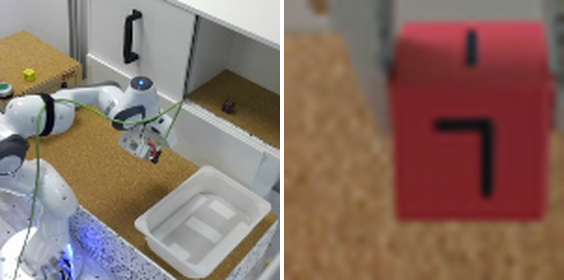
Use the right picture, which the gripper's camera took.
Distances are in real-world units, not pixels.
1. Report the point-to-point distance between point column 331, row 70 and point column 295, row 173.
It comes to 0.067 m.
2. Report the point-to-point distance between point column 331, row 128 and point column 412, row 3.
It comes to 0.089 m.
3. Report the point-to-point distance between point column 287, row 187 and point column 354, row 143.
It comes to 0.035 m.
